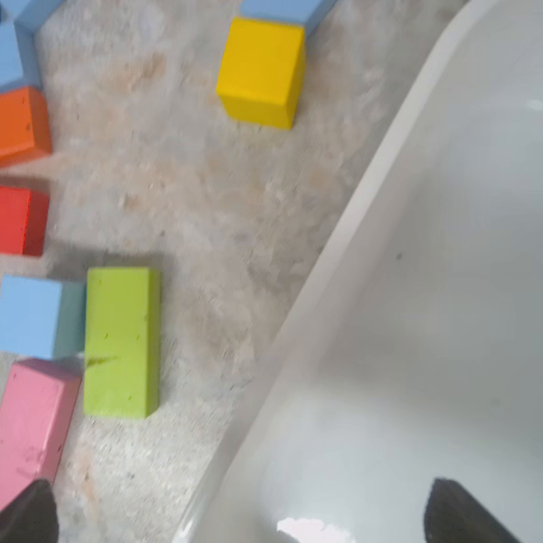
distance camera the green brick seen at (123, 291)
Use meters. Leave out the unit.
0.197
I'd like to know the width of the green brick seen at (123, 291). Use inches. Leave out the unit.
1.3
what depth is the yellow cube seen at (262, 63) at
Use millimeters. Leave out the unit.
180
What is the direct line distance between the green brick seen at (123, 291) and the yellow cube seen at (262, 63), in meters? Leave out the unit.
0.109
